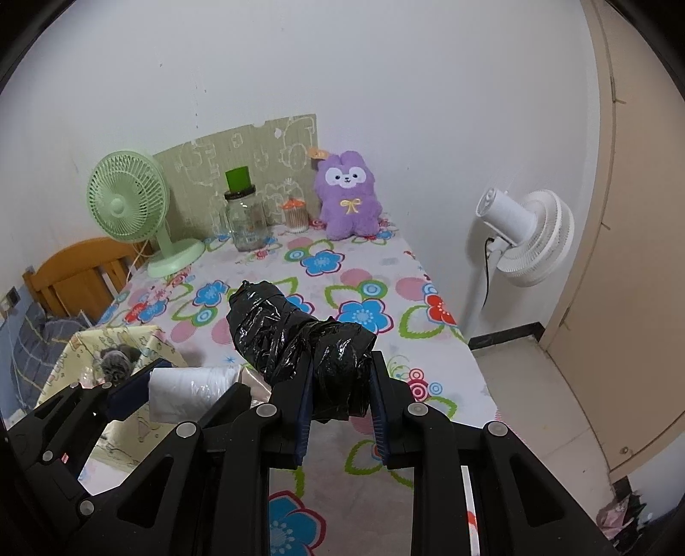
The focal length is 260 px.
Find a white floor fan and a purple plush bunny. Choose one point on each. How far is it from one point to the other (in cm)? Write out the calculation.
White floor fan: pixel (534, 230), depth ≈ 53.0 cm
Purple plush bunny: pixel (343, 184), depth ≈ 54.4 cm
Offset in the image plane ≈ 49.7 cm
Depth offset = 54.4 - 53.0 = 1.4 cm
Total distance = √(offset in the image plane² + depth offset²) = √(49.7² + 1.4²) = 49.7 cm
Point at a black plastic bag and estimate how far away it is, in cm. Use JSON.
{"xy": [272, 332], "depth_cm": 13.5}
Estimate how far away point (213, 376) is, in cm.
12.6
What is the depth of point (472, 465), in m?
0.063
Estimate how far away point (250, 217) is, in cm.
53.5
